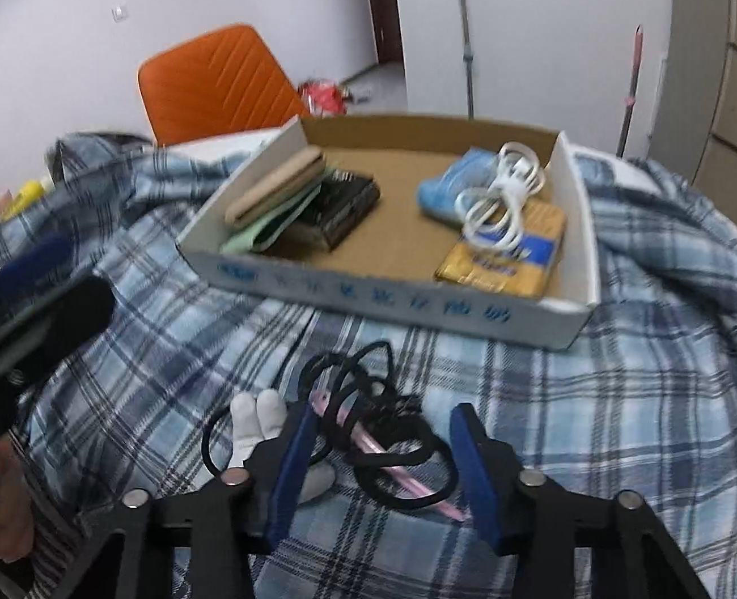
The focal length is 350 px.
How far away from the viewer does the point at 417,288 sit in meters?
0.157

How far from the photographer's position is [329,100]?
213.7 cm

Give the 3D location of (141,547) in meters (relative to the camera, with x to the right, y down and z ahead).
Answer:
(-0.047, 0.049, 0.045)

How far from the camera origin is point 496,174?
208 millimetres

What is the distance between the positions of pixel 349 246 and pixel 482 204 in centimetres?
9.0

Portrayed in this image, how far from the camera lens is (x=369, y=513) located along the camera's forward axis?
4.97 inches

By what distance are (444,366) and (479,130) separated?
0.204 m

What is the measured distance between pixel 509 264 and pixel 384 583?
16.6 cm

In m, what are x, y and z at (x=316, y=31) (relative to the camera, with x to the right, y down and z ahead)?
(-0.466, -2.350, 2.354)

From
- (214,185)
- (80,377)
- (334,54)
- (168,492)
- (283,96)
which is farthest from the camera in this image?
(334,54)

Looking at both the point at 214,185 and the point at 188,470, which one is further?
the point at 214,185

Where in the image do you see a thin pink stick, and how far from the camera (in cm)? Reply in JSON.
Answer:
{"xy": [409, 481], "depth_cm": 12.9}

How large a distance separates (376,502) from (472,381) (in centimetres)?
7.3

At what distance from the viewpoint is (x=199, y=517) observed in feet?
0.187

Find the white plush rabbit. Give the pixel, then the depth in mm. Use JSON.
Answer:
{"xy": [261, 419], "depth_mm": 131}

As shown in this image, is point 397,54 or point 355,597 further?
point 397,54

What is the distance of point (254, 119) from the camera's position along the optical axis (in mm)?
811

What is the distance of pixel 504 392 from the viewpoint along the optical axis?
15.3cm

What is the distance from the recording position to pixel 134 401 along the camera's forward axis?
17.4 cm

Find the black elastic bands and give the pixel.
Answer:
(375, 430)
